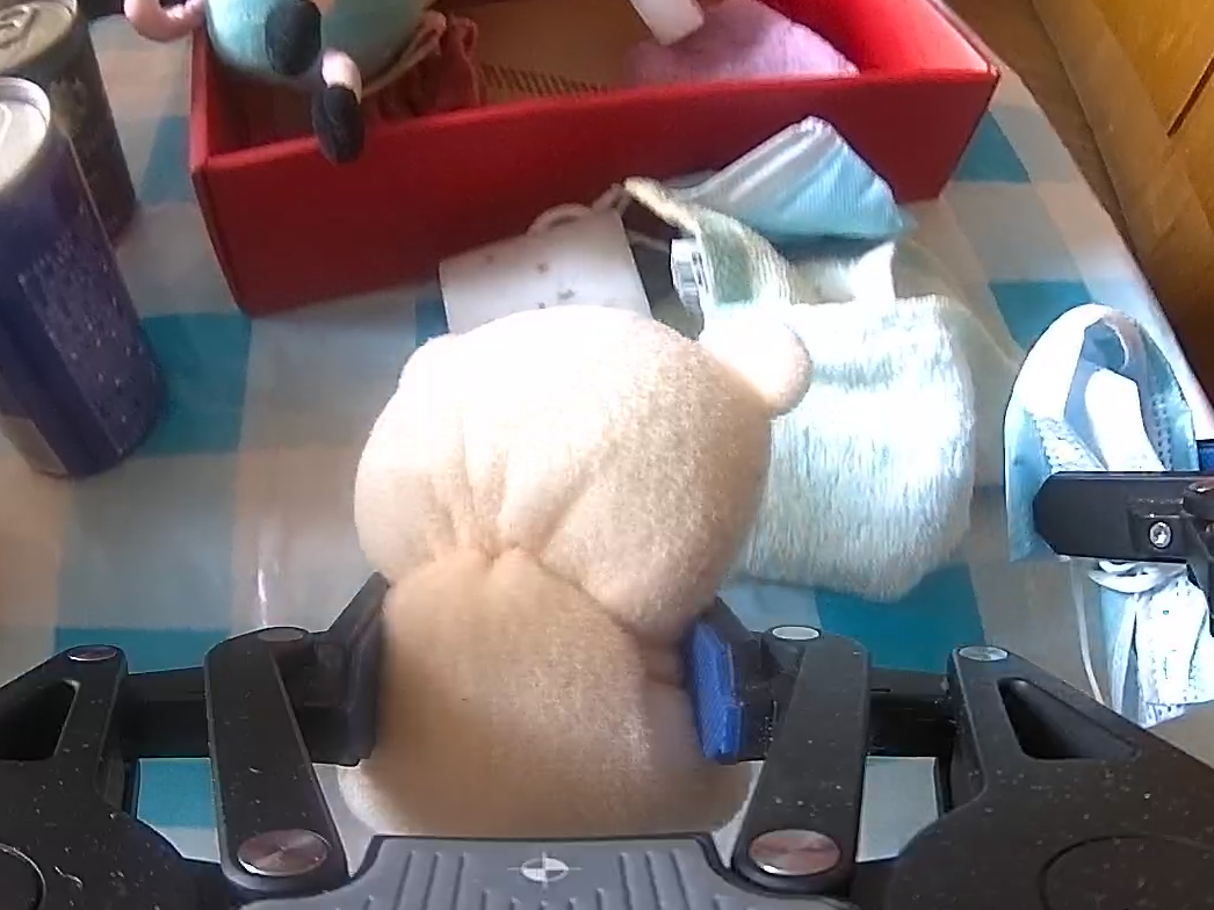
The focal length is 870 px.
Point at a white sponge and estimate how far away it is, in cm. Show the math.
Location: (547, 281)
Endpoints: (442, 289), (633, 256)
Span in the image = √((633 - 442)² + (289 - 256)²) = 194 px
True span ≈ 5.7 cm
Depth = focal length · true span / span in the image = 870 · 5.7 / 194 = 25.6 cm
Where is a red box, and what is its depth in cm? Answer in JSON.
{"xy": [431, 206], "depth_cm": 25.7}
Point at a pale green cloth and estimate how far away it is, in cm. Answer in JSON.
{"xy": [872, 449], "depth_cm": 22.2}
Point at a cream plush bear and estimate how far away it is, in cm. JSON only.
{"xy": [547, 472], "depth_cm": 12.4}
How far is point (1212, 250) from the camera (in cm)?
56.3
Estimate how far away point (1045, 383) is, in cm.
15.9
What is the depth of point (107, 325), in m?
0.21
